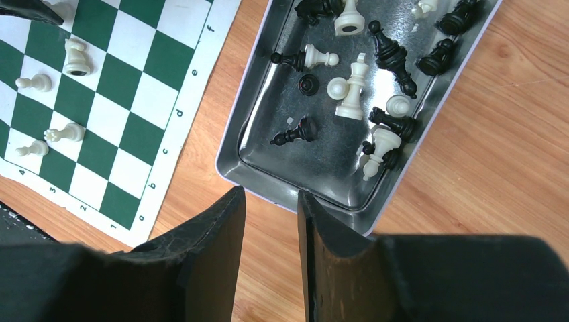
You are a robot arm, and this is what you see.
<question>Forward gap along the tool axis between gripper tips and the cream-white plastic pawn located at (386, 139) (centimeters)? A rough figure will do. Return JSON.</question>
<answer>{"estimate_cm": 6}</answer>
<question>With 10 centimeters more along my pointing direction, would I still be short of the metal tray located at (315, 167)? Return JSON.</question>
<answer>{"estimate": false}</answer>
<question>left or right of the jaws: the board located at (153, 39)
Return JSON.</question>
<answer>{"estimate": "left"}</answer>
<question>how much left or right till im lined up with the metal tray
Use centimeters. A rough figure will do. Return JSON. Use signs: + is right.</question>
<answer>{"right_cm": 3}</answer>
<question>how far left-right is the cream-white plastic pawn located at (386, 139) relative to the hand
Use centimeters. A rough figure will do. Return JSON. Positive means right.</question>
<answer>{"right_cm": 8}</answer>
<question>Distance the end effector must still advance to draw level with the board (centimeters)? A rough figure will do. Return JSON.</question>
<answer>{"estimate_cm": 14}</answer>
